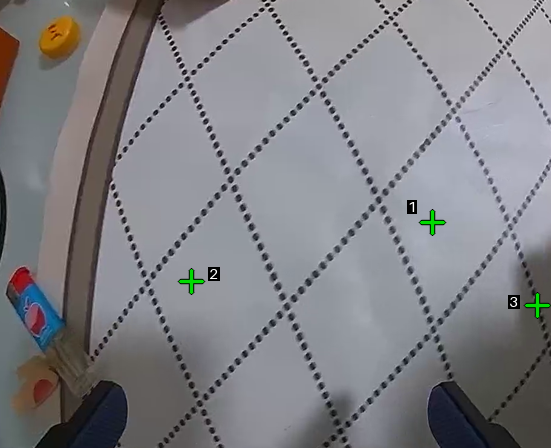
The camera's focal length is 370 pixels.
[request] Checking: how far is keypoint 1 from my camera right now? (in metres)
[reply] About 0.154 meters.
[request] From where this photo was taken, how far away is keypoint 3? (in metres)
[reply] About 0.142 meters.
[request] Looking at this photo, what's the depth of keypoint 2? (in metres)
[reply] About 0.163 meters.
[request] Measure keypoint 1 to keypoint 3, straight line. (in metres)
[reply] About 0.069 meters.
